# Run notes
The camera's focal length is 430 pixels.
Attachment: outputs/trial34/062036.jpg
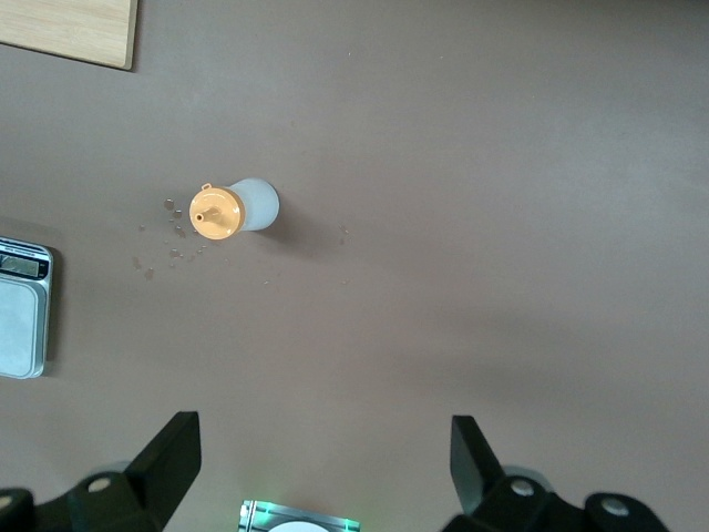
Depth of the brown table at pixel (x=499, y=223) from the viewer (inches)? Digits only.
23.3
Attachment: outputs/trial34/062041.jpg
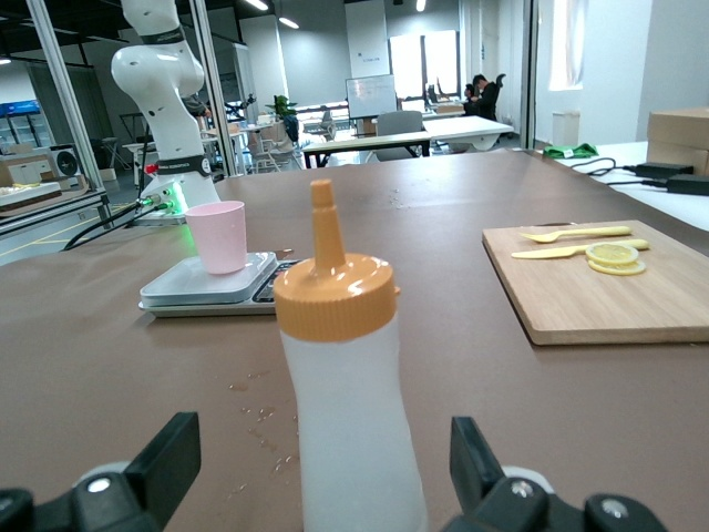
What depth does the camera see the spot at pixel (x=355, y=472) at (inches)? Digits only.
7.6
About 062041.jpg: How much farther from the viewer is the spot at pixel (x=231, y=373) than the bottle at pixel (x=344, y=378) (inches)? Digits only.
9.3
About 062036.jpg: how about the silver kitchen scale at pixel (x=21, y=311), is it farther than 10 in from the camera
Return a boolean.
True
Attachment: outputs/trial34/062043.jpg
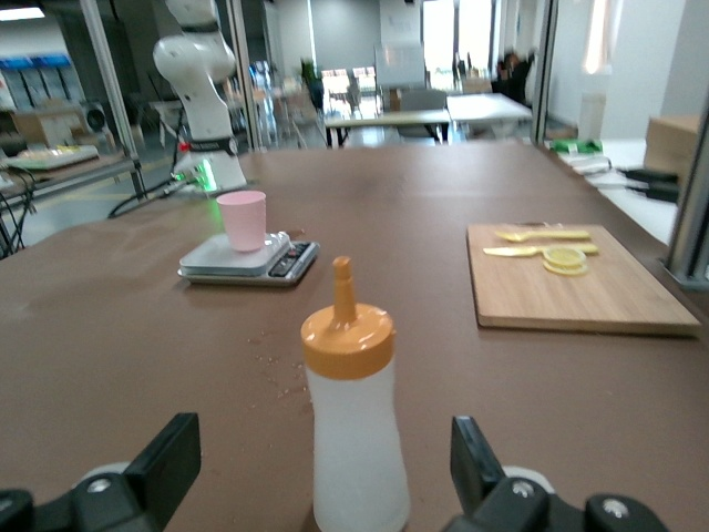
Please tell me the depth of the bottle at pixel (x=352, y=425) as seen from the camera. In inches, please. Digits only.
9.7
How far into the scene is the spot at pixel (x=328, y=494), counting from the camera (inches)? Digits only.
10.8
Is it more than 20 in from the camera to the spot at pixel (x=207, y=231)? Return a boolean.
True
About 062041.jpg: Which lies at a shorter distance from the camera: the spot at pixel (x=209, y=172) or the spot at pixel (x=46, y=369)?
spot at pixel (x=46, y=369)
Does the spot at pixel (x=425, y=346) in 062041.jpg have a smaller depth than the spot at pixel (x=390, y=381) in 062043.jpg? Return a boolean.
False
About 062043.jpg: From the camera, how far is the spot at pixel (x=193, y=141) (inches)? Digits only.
45.9
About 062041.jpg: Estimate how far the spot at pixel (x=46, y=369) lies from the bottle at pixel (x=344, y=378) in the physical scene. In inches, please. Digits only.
17.1
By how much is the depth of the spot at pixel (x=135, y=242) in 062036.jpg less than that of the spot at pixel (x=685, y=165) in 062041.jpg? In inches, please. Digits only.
14.0
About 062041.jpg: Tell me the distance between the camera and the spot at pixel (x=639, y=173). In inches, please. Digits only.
40.0
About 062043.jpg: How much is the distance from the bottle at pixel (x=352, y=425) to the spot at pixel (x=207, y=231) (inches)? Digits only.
30.1
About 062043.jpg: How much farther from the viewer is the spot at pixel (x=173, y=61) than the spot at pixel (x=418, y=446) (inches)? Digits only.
25.6
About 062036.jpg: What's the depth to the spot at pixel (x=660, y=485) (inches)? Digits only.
26.4
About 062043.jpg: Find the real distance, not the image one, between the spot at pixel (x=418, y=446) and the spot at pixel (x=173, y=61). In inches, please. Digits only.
41.0
